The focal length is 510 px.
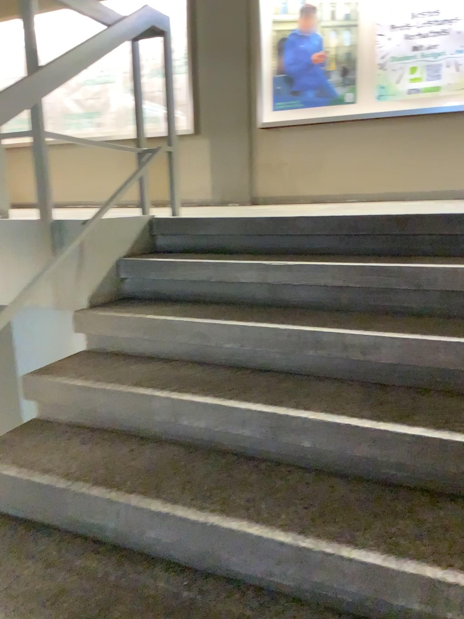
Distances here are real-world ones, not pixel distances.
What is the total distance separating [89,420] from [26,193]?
4.27 feet

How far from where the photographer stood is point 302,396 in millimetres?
1480

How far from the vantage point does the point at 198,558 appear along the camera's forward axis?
1.27 metres

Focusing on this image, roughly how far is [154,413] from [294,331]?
0.50 meters

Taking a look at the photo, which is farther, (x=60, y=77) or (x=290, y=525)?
(x=60, y=77)

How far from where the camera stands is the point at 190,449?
152 centimetres

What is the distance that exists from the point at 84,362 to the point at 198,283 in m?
0.53

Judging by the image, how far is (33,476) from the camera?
1.39m

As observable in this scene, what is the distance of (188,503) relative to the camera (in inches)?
49.5

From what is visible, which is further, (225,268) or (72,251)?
(225,268)

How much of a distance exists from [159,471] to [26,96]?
4.04 feet

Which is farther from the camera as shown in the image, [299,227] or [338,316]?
[299,227]

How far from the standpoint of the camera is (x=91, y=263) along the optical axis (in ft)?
6.63

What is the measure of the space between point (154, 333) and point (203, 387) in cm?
32

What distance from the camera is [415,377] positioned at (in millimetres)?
1527

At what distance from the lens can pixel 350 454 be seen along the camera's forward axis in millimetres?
1326

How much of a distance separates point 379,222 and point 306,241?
1.02 feet

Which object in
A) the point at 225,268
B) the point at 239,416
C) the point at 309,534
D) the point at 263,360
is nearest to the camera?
the point at 309,534

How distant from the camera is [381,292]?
5.79 ft

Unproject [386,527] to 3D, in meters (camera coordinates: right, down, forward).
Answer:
(0.35, 0.50, 1.14)

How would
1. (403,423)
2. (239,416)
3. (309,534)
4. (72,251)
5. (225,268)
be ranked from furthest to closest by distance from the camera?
(225,268), (72,251), (239,416), (403,423), (309,534)

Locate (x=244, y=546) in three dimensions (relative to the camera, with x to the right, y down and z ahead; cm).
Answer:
(3, 55, 115)

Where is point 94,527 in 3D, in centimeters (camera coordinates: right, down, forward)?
(-36, 59, 136)
